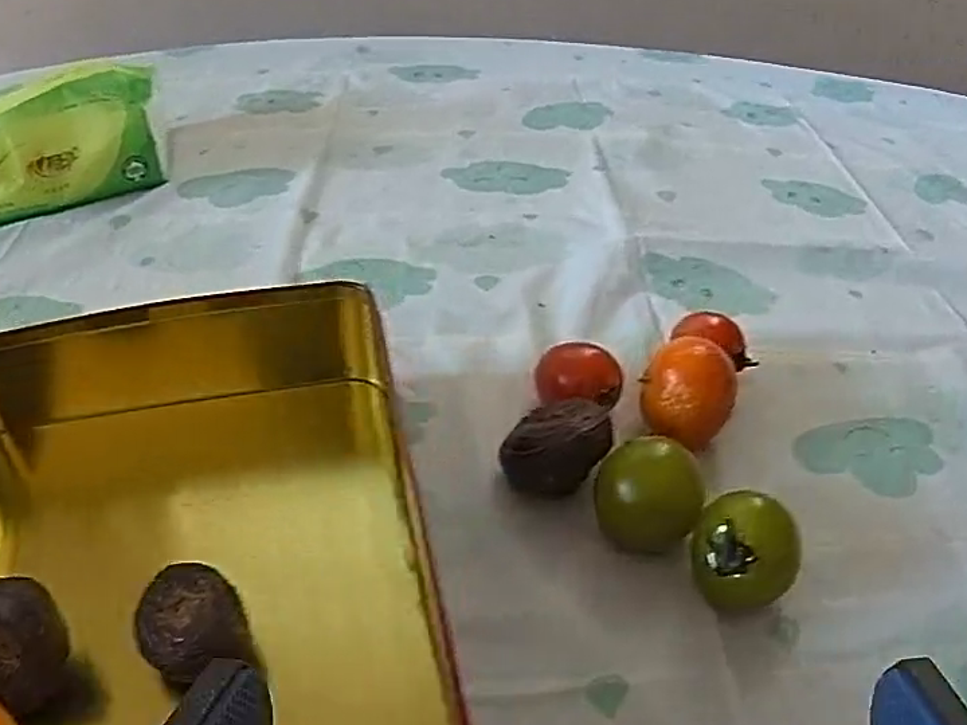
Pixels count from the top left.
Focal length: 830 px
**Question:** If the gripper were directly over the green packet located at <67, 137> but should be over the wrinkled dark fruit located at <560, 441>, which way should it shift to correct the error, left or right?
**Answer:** right

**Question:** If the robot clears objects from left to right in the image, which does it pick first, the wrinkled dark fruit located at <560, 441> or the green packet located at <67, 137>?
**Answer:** the green packet

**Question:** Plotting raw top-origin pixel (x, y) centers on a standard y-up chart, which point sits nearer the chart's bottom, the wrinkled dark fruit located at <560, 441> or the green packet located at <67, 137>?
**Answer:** the green packet

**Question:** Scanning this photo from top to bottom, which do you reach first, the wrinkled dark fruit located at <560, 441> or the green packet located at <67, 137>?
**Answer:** the green packet

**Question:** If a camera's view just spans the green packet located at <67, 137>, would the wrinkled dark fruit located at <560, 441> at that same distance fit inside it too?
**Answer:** yes

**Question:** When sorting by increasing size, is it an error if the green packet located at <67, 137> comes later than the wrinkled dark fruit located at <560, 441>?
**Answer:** no

